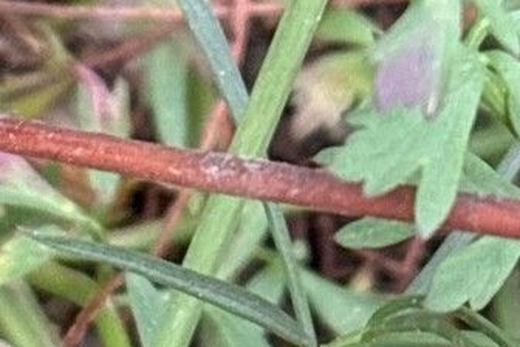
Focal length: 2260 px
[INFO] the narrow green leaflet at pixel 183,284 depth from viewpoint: 187 mm
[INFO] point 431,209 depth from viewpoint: 156 mm
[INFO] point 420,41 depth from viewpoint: 152 mm
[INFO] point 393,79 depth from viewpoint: 151 mm
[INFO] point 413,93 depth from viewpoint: 151 mm
